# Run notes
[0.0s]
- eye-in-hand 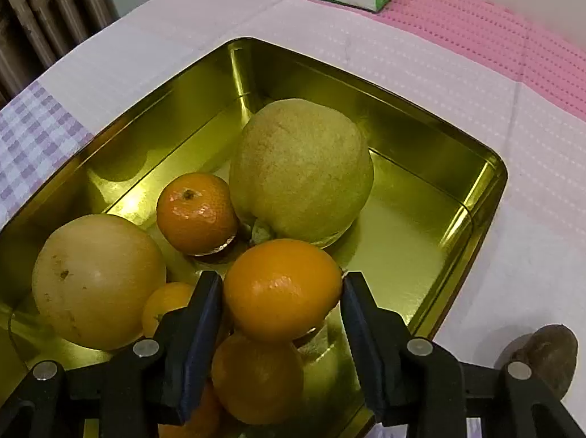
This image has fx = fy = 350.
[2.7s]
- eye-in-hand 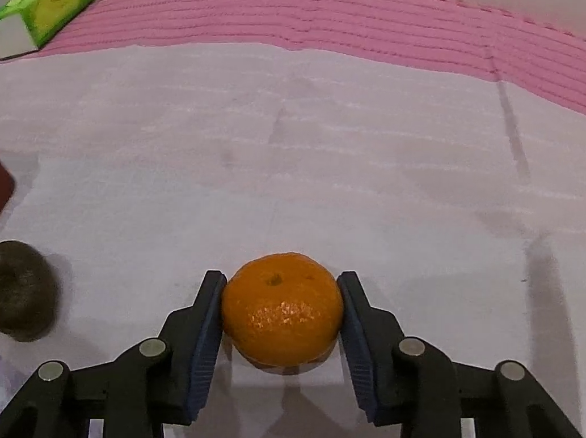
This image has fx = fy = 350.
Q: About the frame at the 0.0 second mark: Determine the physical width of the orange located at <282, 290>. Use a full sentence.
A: The orange located at <282, 290> has a width of 1.3 inches.
